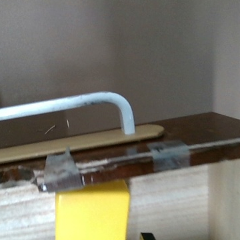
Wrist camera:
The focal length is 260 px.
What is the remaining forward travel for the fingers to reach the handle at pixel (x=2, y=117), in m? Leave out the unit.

0.011

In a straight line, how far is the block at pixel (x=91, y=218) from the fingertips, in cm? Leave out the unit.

2.0

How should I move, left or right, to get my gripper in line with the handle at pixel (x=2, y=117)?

left

